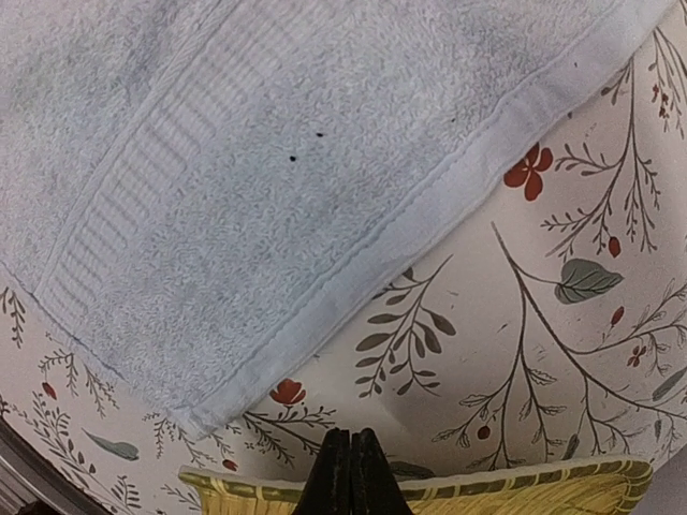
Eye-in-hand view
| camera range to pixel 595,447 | 0.14 metres |
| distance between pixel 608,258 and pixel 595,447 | 0.11 metres |
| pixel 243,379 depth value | 0.11 metres |
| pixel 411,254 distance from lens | 0.10 metres |
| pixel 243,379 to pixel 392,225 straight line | 0.07 metres |
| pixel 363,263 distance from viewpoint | 0.10 metres |
